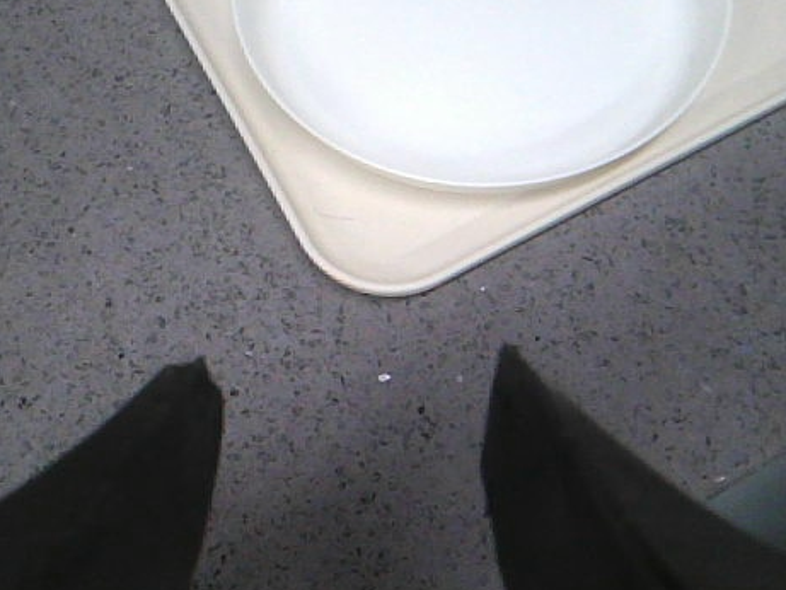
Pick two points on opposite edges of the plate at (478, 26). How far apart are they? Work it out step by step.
True span ≈ 17.9 cm
Opposite edges: (236, 27), (727, 27)
Span in the image = 727 - 236 = 491 px
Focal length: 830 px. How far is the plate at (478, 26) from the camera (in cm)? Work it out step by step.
Distance = focal length × true span / span in the image = 830 × 17.9 / 491 = 30.3 cm
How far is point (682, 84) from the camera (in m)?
0.299
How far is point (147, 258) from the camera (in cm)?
29.2
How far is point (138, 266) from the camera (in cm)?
29.1
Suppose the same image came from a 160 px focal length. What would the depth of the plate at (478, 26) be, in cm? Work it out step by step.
Distance = focal length × true span / span in the image = 160 × 17.9 / 491 = 5.8 cm
